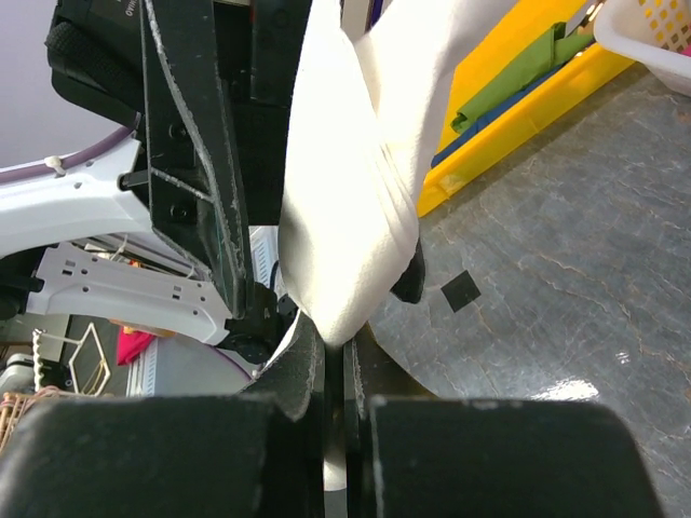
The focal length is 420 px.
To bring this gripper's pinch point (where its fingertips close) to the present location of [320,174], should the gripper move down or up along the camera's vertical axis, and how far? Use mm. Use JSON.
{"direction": "up", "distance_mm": 42}

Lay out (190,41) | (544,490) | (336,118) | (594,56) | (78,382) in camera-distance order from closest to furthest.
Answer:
(544,490) → (336,118) → (190,41) → (594,56) → (78,382)

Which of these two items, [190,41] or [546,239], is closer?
[190,41]

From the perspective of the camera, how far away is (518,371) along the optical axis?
15.82 inches

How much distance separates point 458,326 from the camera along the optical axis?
18.21 inches

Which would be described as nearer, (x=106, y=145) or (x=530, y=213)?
(x=106, y=145)

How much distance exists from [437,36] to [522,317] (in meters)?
0.38

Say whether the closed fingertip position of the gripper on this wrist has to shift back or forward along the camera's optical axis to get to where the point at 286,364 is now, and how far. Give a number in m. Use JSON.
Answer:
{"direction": "back", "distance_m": 0.055}

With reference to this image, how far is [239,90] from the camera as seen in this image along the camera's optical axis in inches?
6.34

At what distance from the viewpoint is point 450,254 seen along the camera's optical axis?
1.660ft

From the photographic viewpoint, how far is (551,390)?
37.6 centimetres

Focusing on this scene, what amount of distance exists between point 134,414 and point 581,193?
1.567 ft

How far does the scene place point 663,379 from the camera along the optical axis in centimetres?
32.7

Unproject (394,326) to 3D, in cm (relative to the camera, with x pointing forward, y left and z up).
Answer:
(52.1, -6.3, -8.2)

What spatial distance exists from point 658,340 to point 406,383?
35.5 cm

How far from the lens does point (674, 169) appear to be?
14.88 inches

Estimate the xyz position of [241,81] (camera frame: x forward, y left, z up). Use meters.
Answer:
(0.160, 0.039, 0.068)

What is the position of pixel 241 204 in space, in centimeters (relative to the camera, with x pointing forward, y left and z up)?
(12.1, 2.9, 1.6)

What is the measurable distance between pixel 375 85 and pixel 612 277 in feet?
1.22

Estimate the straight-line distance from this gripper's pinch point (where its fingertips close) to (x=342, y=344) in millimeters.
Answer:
41

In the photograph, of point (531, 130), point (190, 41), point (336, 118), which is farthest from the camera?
point (531, 130)

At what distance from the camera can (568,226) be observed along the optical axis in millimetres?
423

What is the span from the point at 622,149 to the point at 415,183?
1.388 feet

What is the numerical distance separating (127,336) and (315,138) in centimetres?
103.9

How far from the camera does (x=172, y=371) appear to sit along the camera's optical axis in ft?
2.77

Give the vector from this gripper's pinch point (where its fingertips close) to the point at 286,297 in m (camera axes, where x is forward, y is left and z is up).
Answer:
(0.516, 0.087, -0.038)

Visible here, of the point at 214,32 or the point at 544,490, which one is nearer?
the point at 544,490
